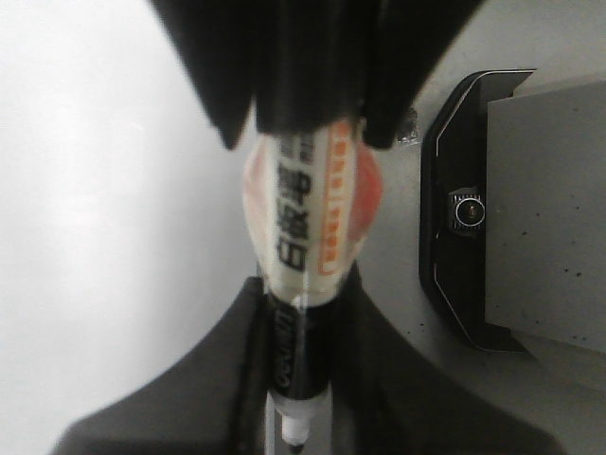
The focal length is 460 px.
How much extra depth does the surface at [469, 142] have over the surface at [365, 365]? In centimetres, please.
78.6 centimetres

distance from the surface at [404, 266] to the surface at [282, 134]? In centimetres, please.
97.7 centimetres

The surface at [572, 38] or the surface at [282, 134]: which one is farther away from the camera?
The surface at [572, 38]

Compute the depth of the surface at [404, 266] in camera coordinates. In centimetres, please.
102.2 centimetres

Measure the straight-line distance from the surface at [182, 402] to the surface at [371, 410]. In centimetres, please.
2.9 centimetres

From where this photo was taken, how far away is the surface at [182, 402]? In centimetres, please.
6.7 centimetres

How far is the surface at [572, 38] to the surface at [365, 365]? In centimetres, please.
112.0 centimetres

